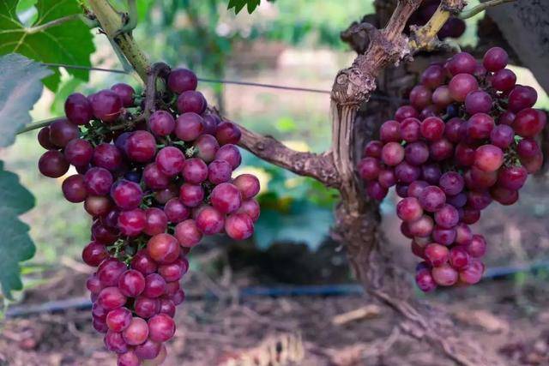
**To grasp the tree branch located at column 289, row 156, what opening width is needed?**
about 1.6 centimetres

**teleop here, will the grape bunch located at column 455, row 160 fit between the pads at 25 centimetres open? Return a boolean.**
true

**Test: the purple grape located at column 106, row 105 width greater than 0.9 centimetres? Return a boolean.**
true

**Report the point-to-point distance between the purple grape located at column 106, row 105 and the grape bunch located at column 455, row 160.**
about 25.5 centimetres

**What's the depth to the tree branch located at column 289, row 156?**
about 74.9 centimetres

